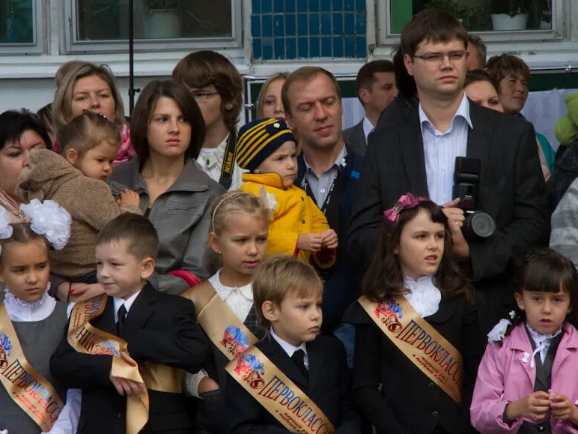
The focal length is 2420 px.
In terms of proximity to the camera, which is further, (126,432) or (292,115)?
(292,115)

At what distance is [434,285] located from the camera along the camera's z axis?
9.67 m

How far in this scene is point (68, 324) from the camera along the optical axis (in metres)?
9.70

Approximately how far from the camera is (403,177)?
10281 millimetres

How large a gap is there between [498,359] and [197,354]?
1159mm

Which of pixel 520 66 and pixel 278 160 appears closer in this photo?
pixel 278 160

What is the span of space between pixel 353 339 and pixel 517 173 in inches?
41.6

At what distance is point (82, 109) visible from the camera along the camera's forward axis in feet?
42.7

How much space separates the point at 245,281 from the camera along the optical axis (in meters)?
10.1

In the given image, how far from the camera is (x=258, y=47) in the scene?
1770cm

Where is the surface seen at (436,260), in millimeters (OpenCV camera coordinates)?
(583, 172, 9570)

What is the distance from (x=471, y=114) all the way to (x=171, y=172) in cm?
152

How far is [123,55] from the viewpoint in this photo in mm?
18234

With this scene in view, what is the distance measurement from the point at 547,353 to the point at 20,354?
210 cm

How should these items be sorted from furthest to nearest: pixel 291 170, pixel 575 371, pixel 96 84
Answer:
pixel 96 84, pixel 291 170, pixel 575 371

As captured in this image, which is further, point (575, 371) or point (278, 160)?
point (278, 160)

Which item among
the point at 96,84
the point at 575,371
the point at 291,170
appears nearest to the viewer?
the point at 575,371

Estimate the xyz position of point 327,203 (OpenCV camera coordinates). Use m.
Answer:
(0.18, -0.06, 11.27)

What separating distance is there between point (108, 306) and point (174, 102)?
66.4 inches

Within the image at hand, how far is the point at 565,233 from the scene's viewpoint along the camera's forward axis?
32.7 feet

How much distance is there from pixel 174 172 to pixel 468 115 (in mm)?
1506

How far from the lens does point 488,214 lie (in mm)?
9835

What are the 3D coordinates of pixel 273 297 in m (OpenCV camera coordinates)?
(-0.06, 0.31, 9.35)
